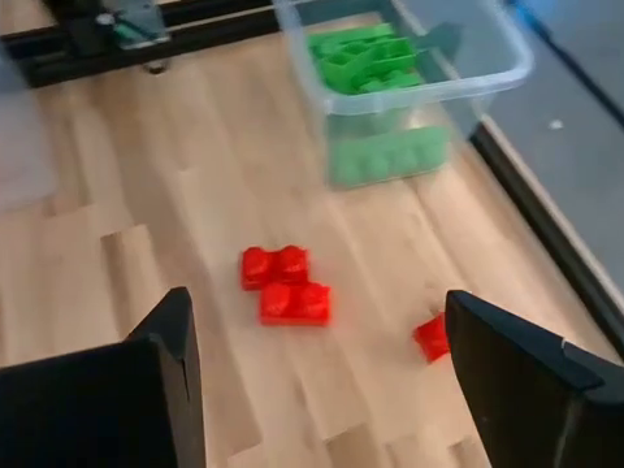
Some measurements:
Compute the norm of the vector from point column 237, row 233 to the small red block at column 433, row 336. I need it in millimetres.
approx. 208mm
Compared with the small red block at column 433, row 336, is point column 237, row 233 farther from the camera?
yes
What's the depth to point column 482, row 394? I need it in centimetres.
approx. 8.6cm
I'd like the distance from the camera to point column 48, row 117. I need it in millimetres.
approx. 482mm
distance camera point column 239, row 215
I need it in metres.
approx. 0.429m
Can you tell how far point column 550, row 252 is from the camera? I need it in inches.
approx. 16.2in
